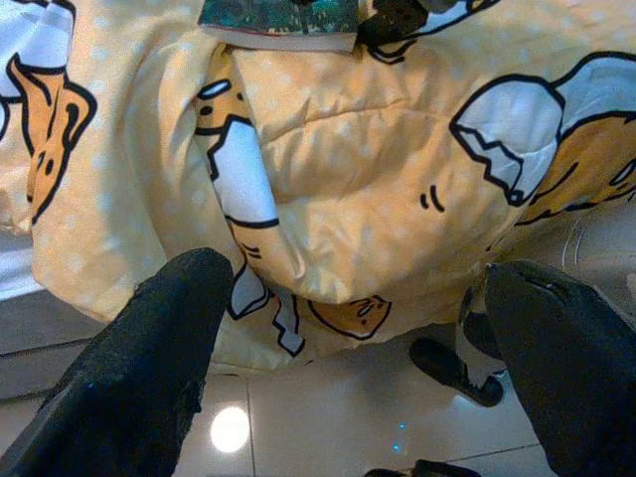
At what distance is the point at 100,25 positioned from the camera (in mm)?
270

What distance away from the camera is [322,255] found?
375 mm

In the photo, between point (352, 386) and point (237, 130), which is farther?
point (352, 386)

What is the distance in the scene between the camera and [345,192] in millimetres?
373

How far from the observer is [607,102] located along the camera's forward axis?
36.6 cm

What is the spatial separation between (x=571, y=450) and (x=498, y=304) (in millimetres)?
34

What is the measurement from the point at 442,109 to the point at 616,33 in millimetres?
156

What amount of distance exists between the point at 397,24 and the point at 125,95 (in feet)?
0.68

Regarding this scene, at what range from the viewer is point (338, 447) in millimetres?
750

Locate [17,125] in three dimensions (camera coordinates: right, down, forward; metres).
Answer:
(-0.245, -0.095, 0.327)

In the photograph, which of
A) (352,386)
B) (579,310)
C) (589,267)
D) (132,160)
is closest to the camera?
(579,310)

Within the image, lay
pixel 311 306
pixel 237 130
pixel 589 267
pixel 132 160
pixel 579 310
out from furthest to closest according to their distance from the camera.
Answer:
pixel 311 306
pixel 589 267
pixel 237 130
pixel 132 160
pixel 579 310

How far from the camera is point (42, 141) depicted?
30.2cm

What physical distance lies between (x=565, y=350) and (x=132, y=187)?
0.25 metres

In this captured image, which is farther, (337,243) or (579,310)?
(337,243)

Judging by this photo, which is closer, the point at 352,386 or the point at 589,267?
the point at 589,267

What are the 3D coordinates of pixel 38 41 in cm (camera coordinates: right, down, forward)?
(-21.8, -15.6, 31.2)

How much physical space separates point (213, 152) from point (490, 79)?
236 millimetres

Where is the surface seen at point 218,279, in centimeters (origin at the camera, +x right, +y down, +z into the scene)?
(-2.4, 0.9, 9.5)

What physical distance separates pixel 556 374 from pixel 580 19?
14.74 inches

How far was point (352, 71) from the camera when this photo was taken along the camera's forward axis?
0.33 m

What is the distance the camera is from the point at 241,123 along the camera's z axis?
1.028 ft

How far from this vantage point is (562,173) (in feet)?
1.33
